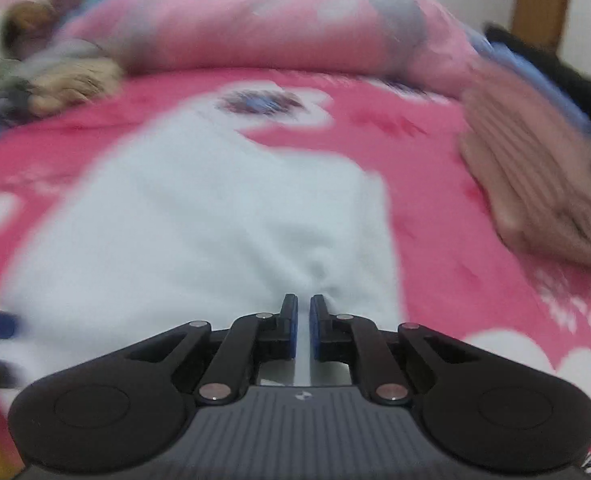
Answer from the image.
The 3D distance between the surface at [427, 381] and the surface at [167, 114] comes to 50.0cm.
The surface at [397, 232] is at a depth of 24.6cm.
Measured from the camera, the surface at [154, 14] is 49.2cm away.
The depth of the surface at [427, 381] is 6.3cm.
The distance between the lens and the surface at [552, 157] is 17.3cm.
